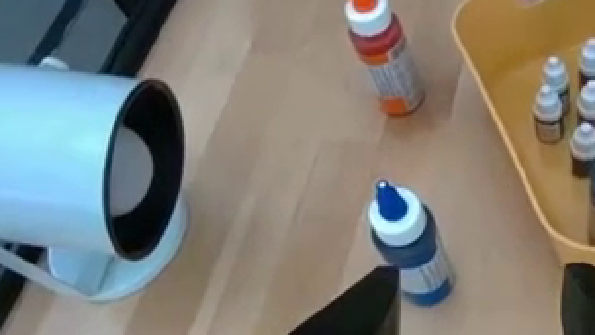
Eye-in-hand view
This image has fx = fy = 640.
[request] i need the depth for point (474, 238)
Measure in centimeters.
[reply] 39.5cm.
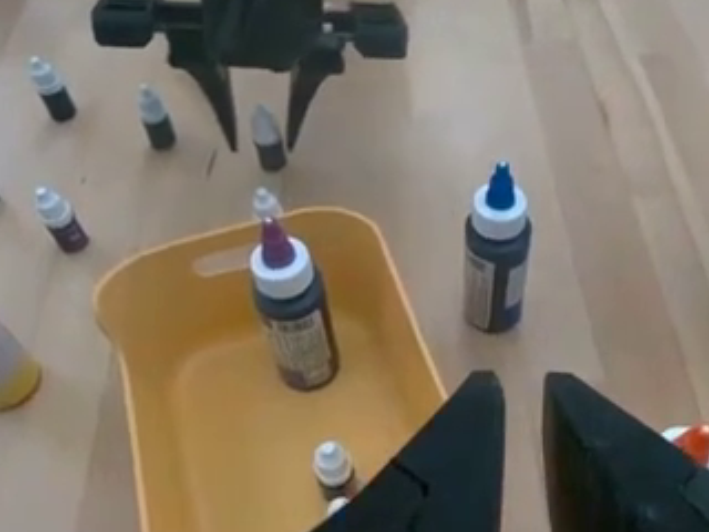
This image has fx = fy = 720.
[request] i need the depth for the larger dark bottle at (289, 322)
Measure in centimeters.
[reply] 35.7cm.
